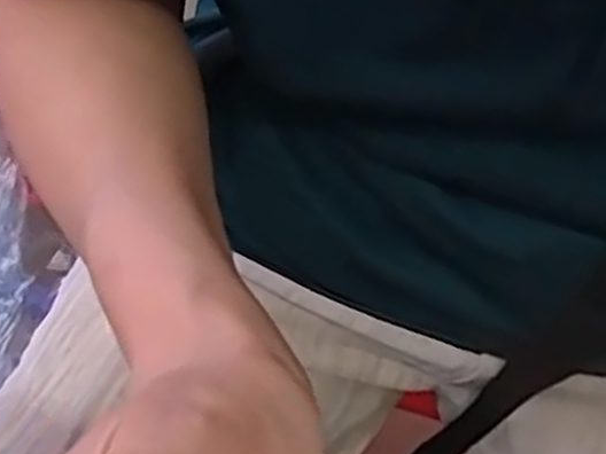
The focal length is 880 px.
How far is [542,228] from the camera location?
33.5 cm

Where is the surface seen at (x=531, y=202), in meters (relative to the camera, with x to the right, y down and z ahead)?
(0.079, -0.010, 0.322)

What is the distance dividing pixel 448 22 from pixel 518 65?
0.02 metres

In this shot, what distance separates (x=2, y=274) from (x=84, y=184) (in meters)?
0.53

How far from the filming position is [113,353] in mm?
444

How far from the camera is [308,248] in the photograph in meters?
0.38

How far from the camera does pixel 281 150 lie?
0.35 m

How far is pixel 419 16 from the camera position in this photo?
0.24m

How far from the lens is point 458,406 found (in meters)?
0.48

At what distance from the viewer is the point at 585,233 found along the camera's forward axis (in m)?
0.33

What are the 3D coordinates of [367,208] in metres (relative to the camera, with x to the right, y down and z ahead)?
(0.025, -0.008, 0.358)

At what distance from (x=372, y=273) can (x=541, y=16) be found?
18.2cm

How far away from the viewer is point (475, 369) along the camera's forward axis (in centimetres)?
42.5

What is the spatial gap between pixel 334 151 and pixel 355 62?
7.2 cm

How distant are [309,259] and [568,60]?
176 millimetres

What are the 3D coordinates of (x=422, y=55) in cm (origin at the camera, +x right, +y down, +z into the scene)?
(3.4, -4.9, 25.3)

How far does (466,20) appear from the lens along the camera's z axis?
0.23m
